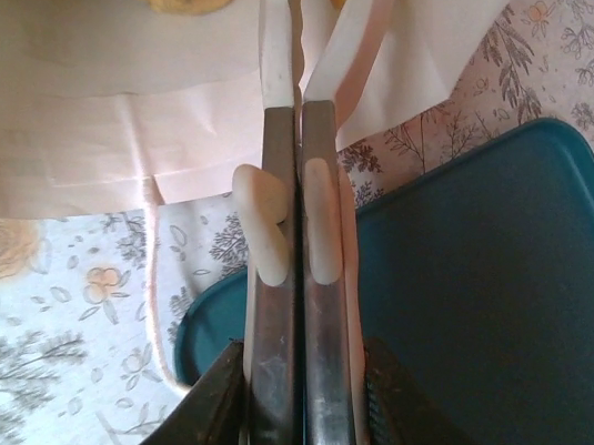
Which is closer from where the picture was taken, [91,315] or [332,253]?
[332,253]

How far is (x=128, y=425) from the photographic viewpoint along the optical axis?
0.195 m

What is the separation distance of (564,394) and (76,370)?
0.873ft

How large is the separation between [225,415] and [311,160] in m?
0.052

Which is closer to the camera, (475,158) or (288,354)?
(288,354)

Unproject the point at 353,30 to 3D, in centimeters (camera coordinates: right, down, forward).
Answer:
(1.3, -4.5, 10.1)

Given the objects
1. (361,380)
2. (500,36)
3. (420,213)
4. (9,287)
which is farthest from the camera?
(500,36)

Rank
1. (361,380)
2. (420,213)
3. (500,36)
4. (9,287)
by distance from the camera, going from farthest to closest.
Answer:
1. (500,36)
2. (420,213)
3. (9,287)
4. (361,380)

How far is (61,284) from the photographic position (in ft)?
0.631

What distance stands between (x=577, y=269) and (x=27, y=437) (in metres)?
0.306

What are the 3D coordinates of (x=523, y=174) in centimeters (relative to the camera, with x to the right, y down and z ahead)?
(13.6, -2.9, 25.9)

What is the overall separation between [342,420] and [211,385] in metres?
0.023

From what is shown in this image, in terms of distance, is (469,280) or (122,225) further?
(469,280)

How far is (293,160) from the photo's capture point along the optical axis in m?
0.096

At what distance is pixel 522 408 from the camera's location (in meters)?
0.246

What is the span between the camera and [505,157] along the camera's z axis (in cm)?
25.7

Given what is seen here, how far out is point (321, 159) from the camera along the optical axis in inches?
3.62

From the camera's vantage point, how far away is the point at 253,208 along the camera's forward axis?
8.0cm

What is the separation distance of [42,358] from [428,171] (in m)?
0.214

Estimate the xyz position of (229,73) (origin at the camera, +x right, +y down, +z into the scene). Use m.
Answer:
(-0.032, -0.071, 0.205)

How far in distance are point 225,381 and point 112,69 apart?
177 millimetres

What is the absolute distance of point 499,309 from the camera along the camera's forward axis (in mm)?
247

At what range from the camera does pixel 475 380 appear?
23.9 cm
